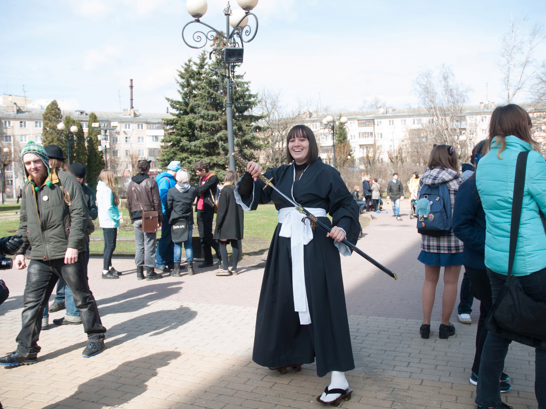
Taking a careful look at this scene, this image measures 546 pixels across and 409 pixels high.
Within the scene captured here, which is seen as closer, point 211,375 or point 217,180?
point 211,375

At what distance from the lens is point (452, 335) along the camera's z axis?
447 cm

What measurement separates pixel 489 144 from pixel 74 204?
12.0ft

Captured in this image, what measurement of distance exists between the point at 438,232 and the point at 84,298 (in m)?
3.55

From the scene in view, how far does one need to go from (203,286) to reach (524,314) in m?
5.44

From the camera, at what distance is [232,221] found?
7.78 m

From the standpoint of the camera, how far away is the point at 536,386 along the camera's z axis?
8.79 ft

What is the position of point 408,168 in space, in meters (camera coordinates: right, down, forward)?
(12.57, -3.37, 40.36)

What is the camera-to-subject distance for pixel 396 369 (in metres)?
3.70

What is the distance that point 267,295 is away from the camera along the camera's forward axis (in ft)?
11.6

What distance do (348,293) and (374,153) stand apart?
38.7 metres

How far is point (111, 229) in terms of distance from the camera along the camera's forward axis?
780cm

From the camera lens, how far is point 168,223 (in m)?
8.07

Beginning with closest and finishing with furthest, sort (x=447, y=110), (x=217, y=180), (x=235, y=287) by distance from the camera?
1. (x=235, y=287)
2. (x=217, y=180)
3. (x=447, y=110)

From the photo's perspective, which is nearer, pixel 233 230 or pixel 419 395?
pixel 419 395

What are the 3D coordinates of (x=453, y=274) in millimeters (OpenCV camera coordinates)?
(1835, 715, 4416)

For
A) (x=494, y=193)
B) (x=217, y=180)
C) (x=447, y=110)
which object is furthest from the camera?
(x=447, y=110)

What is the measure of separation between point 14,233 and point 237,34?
11.4 metres

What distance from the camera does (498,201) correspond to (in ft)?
8.78

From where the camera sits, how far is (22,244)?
10.6 feet

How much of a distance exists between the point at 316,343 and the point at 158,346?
6.52 ft

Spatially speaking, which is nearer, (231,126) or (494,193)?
(494,193)

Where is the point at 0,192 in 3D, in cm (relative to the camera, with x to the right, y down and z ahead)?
(-3291, -150, 5392)
